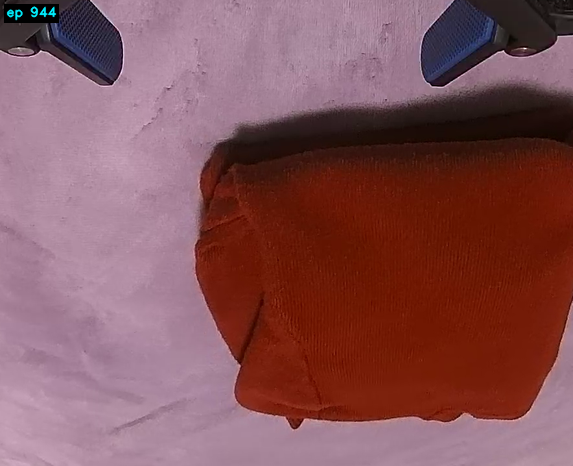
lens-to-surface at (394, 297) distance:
247 mm
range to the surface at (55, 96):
218 mm
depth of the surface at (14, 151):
235 mm
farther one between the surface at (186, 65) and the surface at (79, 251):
the surface at (79, 251)
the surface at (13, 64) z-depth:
202 mm
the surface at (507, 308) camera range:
251 mm
